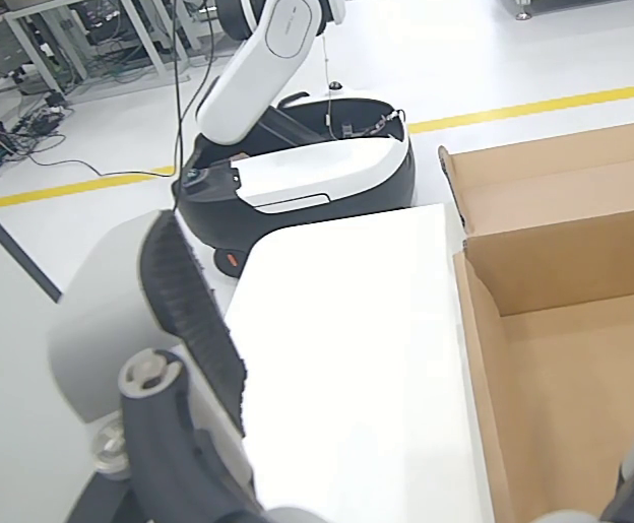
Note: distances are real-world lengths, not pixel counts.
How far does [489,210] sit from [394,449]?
19.4cm

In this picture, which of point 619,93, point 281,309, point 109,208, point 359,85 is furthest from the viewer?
point 359,85

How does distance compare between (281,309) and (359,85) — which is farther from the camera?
(359,85)

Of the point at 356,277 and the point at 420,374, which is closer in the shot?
the point at 420,374

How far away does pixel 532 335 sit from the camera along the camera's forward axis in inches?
12.26

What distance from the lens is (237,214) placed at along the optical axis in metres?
1.408

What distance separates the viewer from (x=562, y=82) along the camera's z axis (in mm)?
1973

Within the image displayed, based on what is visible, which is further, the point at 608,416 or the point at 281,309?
the point at 281,309

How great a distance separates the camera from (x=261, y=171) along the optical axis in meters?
1.412

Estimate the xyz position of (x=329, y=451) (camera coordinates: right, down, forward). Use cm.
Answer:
(0.8, 11.7, 30.9)

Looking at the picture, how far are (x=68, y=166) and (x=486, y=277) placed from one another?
9.547 ft

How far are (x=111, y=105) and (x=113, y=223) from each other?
1.446 meters

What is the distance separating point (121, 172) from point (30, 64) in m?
2.269

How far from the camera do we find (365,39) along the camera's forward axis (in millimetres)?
2997

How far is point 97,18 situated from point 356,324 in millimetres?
4283

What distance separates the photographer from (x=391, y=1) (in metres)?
3.397

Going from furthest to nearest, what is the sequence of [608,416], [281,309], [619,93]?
[619,93]
[281,309]
[608,416]

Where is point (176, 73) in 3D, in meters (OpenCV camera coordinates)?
(-0.881, -1.187, 3.239)

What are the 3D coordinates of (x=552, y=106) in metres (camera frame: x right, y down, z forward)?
(0.976, -0.657, 1.872)

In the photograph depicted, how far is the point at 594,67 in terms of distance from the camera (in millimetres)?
1988

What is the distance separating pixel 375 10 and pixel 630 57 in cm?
192.3

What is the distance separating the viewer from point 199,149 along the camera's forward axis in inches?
62.26

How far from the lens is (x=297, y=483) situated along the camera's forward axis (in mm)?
302
